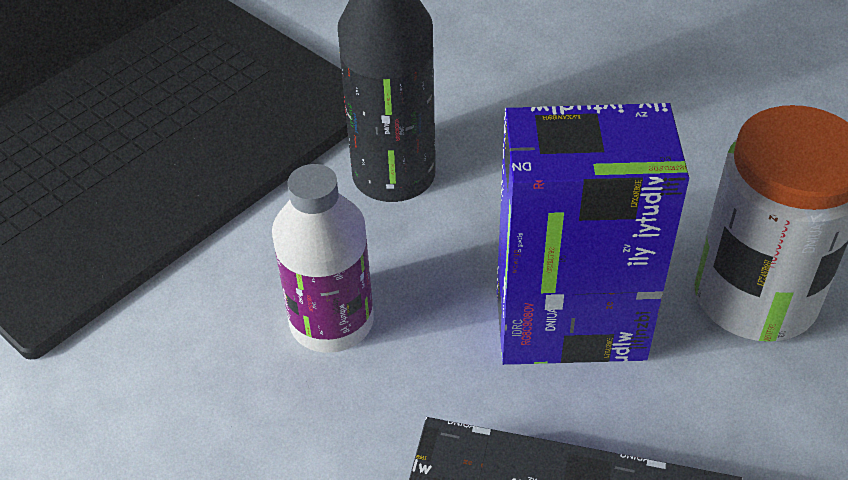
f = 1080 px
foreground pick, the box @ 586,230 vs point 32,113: box @ 586,230
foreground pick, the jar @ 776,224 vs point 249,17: jar @ 776,224
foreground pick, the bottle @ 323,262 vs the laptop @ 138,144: bottle
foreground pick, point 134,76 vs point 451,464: point 451,464
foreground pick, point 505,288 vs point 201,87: point 505,288
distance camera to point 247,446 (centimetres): 69
